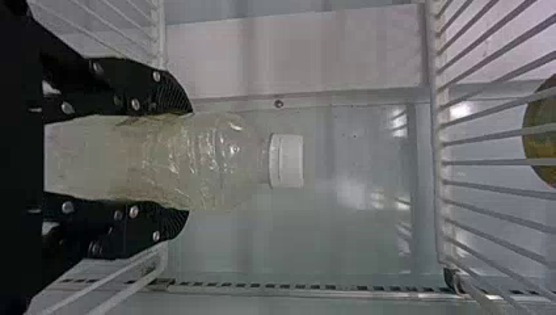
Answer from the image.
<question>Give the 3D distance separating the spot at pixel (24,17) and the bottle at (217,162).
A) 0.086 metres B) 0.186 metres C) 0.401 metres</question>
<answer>A)</answer>
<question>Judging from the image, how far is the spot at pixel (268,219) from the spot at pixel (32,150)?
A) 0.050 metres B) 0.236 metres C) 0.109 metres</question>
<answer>B)</answer>
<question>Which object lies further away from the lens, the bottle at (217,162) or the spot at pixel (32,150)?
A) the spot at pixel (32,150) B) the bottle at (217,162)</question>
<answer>B)</answer>
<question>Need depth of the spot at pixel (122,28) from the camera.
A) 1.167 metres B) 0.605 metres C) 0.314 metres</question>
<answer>C)</answer>
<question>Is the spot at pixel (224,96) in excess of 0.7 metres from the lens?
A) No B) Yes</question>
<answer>A)</answer>
